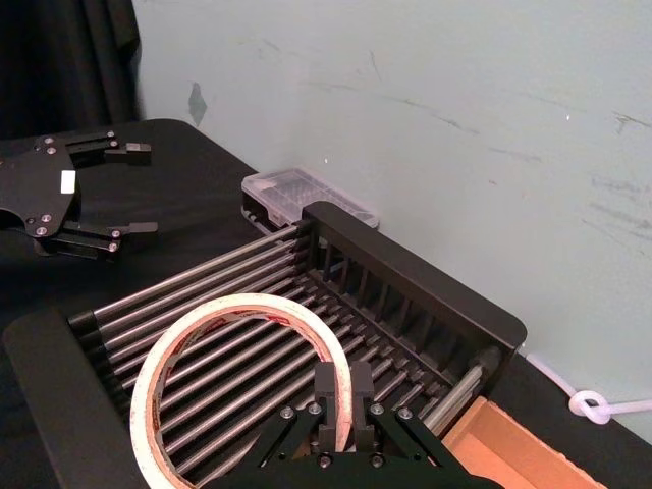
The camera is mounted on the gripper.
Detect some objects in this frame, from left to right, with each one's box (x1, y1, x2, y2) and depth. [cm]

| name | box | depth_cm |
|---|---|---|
| black dish rack | [4, 203, 526, 489] | 32.6 |
| clear plastic case | [241, 168, 379, 228] | 47.0 |
| orange cardboard box | [443, 397, 605, 489] | 29.1 |

